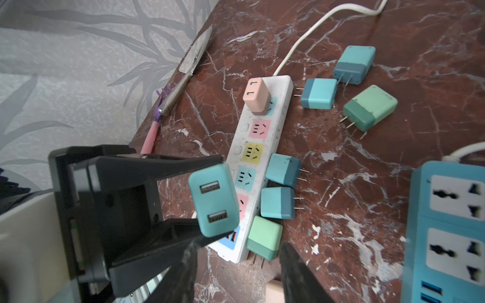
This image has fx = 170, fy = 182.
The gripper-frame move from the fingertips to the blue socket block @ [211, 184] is one inch left, one inch up and one inch forward.
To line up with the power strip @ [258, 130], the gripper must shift right.
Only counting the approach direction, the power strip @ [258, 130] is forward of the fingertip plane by nine inches.
